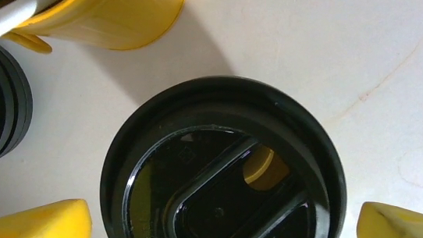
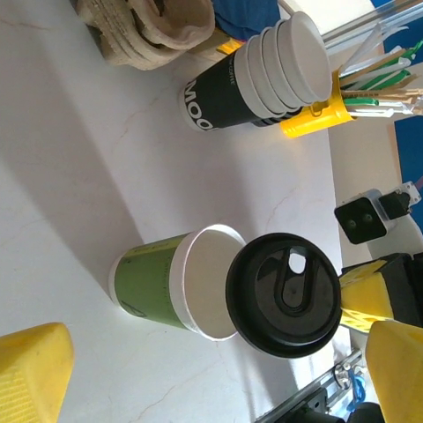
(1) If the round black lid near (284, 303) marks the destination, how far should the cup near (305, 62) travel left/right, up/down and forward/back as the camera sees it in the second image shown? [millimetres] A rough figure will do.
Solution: 37 to the left, 202 down, 83 back
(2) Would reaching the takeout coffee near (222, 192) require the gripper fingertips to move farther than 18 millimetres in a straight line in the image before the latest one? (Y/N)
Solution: N
